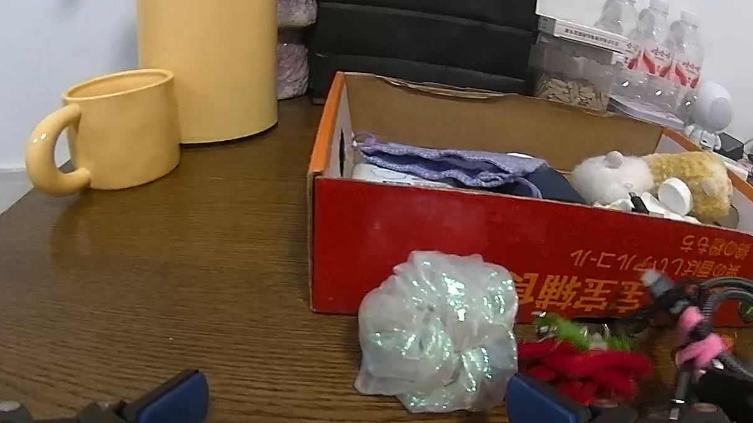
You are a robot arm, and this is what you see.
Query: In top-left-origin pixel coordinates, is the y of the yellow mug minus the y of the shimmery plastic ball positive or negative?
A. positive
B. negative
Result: B. negative
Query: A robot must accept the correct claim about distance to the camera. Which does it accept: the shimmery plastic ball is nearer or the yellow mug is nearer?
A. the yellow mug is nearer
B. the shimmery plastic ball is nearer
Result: B. the shimmery plastic ball is nearer
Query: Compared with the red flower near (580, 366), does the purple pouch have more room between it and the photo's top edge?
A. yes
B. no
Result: B. no
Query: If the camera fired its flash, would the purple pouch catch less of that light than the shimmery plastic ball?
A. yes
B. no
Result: A. yes
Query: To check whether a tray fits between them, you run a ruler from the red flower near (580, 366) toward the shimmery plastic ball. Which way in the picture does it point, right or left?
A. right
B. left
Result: B. left
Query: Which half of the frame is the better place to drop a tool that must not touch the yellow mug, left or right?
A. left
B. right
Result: B. right
